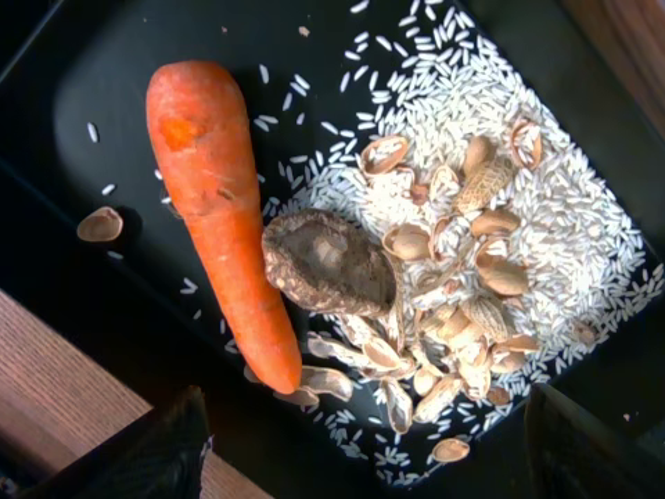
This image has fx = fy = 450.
Question: When you look at this picture and think about how far things are from the camera, which would you say is nearer, pixel (589, 32) or pixel (466, 459)?
Answer: pixel (589, 32)

Question: How much distance separates the camera from pixel (535, 173)?
Answer: 166 mm

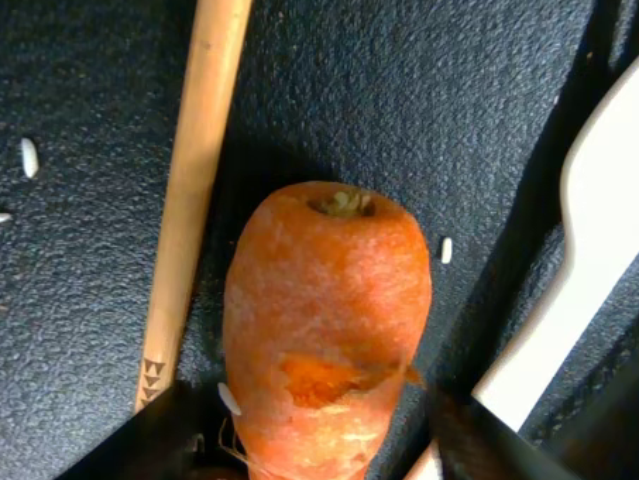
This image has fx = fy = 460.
Question: When you look at this picture and think about how far things are from the camera, which would you say is nearer, pixel (336, 318) or pixel (412, 160)?
Answer: pixel (336, 318)

Question: How much distance separates the camera from pixel (308, 342)?
Answer: 66 mm

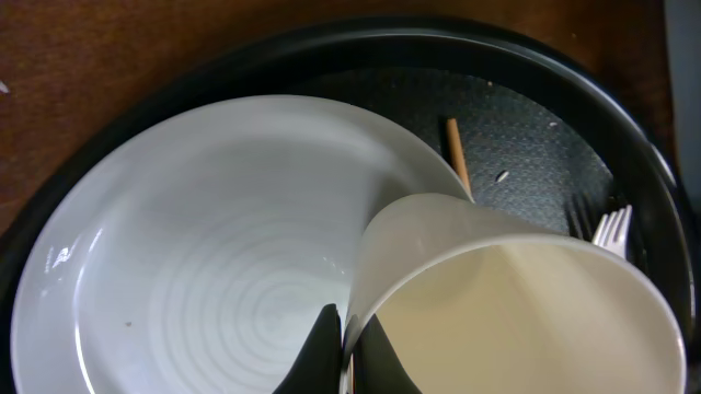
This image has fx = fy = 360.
Question: When you look at this picture and think about how far things are from the camera, which would you say is nearer, pixel (156, 312) or pixel (671, 244)?
Answer: pixel (156, 312)

Question: How much distance separates the camera from pixel (330, 216)?
Answer: 157 mm

